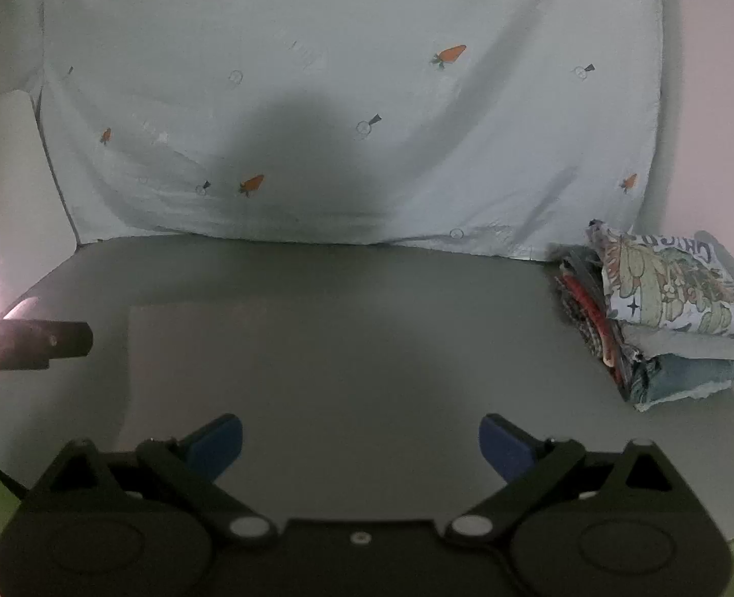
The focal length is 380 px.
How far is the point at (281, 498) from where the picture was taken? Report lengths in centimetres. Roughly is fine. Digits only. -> 34
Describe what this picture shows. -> A black gripper with two blue-tipped fingers faces a mostly empty grey surface, with a pile of folded clothes on the right, a dark object poking in from the left and a pale carrot-print sheet hanging behind.
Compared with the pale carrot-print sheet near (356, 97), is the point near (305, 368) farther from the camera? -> no
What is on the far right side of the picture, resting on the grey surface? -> It is a stack of folded clothes.
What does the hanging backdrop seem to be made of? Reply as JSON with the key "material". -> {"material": "fabric"}
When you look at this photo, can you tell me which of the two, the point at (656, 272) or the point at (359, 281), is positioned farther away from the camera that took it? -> point at (359, 281)
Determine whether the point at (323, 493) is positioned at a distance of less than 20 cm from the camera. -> no
